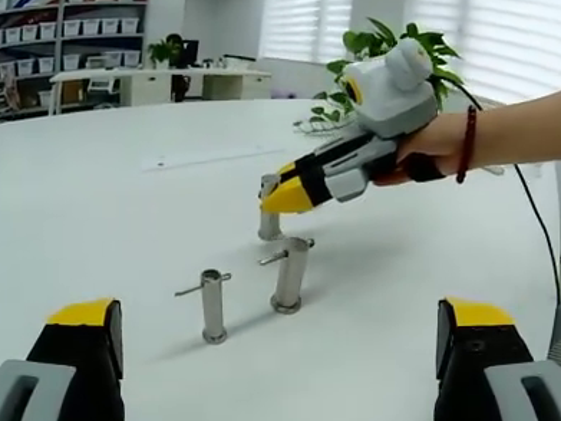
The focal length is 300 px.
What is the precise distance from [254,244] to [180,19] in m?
5.469

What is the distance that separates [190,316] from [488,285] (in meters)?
0.313

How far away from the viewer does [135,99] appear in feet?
8.273

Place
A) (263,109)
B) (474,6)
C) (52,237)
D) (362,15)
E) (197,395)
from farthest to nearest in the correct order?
1. (362,15)
2. (474,6)
3. (263,109)
4. (52,237)
5. (197,395)

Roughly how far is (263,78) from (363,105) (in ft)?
10.542

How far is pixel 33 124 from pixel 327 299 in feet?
3.039

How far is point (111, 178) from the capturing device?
0.420 m

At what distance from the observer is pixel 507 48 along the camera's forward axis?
1561 millimetres

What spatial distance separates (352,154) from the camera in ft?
0.839

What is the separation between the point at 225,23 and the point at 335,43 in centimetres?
269.8

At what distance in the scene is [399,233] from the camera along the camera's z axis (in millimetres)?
376

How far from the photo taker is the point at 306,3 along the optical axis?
10.255ft

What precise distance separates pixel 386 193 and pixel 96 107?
449.7 centimetres

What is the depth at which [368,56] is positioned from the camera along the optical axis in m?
0.814

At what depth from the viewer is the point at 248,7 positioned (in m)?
4.042

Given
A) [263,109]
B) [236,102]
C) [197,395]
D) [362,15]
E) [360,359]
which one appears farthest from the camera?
[362,15]

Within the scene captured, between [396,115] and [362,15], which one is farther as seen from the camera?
[362,15]

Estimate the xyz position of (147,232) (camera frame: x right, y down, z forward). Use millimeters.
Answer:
(-149, 27, 318)

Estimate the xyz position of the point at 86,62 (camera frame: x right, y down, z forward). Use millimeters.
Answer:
(-3086, -2231, 3645)

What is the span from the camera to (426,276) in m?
0.298

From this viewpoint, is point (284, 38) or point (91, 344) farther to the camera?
point (284, 38)

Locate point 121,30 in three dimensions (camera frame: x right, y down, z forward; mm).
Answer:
(-2602, -2817, 3766)

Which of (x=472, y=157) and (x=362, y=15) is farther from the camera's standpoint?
(x=362, y=15)
